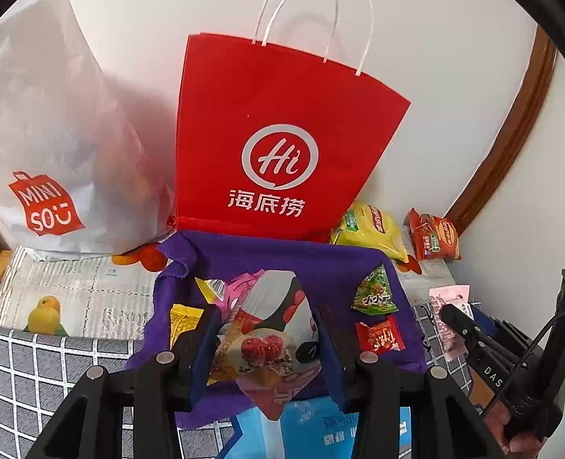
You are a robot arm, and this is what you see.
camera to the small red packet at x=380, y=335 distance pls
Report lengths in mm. That's 289 mm.
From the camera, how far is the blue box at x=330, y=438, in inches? 6.1 in from the camera.
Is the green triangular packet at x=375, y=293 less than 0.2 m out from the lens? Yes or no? No.
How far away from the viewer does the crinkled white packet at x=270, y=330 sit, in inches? Roughly 3.5 in.
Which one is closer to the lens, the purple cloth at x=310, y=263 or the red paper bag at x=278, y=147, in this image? That's the red paper bag.
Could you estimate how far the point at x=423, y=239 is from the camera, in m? Around 0.487 m.
